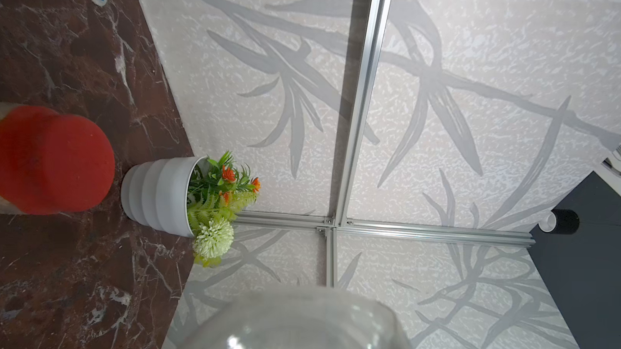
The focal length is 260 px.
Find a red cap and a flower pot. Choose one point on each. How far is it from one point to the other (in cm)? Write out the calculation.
Red cap: pixel (50, 153), depth: about 16.5 cm
Flower pot: pixel (156, 182), depth: about 38.5 cm
Offset in the image plane: about 5.4 cm
Depth offset = 38.5 - 16.5 = 22.0 cm
Straight-line distance = sqrt(offset in the image plane^2 + depth offset^2) = sqrt(5.4^2 + 22.0^2) = 22.7 cm
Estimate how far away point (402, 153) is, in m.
0.616
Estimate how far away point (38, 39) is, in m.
0.272
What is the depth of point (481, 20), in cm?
42.3
